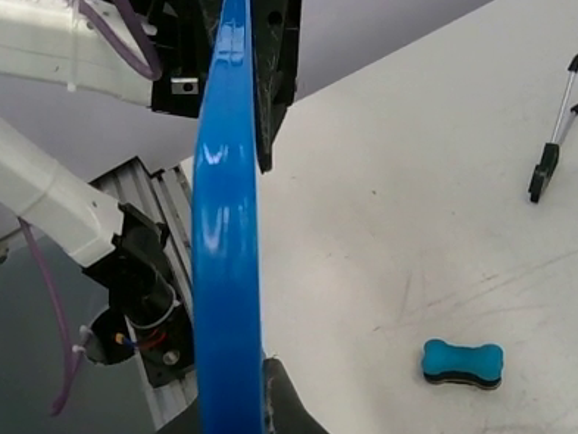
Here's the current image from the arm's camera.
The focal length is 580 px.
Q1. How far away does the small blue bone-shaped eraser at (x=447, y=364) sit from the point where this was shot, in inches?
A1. Maybe 21.2 in.

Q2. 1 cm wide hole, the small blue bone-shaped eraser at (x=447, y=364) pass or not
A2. Nope

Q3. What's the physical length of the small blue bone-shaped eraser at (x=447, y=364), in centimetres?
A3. Maybe 7.1 cm.

